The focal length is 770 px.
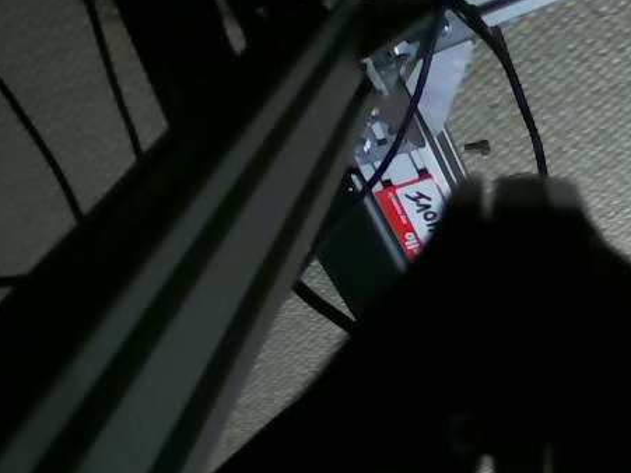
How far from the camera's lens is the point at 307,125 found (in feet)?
1.32

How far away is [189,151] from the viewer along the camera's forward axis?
34.7cm

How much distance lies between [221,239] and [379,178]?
0.940 feet

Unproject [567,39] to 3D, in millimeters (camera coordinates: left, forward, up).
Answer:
(-182, 543, 145)

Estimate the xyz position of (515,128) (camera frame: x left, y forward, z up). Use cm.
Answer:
(-15.6, 59.2, 8.6)

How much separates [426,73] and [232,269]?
0.26m

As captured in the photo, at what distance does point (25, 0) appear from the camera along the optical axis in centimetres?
65.8

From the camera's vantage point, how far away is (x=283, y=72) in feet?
1.34

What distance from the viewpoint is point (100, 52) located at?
66.5 cm

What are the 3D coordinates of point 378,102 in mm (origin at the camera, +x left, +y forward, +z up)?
(-43, 513, 87)

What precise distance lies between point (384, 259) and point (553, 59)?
20.8cm

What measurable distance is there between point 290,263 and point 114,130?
0.38 metres

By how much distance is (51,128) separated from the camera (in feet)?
2.33

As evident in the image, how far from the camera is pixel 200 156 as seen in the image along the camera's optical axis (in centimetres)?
34.2

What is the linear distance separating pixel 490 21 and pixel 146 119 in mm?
307

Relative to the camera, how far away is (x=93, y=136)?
2.321 feet

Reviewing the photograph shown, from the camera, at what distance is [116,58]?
26.17 inches
